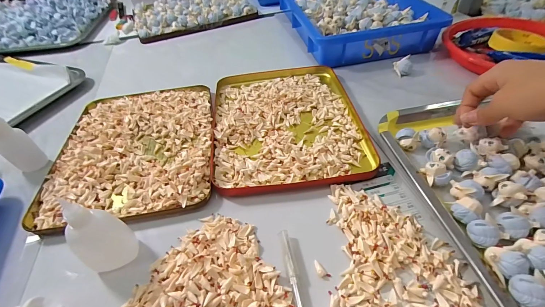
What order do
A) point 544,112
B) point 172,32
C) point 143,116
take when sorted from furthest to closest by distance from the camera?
point 172,32 > point 143,116 > point 544,112

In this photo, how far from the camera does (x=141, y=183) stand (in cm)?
32.1

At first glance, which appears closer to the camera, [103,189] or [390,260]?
[390,260]

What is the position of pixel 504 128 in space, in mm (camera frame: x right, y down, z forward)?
(265, -29, 310)

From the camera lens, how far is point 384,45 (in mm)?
474

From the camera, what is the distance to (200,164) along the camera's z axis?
325 millimetres

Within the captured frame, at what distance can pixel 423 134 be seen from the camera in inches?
12.94

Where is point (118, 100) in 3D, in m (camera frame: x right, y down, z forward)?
(-0.246, -0.084, 0.429)

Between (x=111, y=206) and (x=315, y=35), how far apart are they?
0.40 m

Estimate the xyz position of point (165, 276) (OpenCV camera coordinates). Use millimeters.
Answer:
(-96, 109, 241)

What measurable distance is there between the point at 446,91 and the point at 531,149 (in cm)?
14.3

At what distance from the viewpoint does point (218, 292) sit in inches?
9.16

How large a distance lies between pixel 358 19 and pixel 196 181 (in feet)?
1.48

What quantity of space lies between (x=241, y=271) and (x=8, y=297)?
0.21 m

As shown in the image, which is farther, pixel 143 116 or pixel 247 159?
pixel 143 116

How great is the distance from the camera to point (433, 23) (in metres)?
0.46

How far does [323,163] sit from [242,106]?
163 mm

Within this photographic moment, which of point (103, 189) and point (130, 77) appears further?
point (130, 77)

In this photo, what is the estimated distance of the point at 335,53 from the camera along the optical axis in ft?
1.55

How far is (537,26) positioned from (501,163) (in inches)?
15.04

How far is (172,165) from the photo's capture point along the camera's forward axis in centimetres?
32.8

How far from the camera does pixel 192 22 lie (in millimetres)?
642

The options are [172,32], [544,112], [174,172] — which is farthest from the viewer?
[172,32]
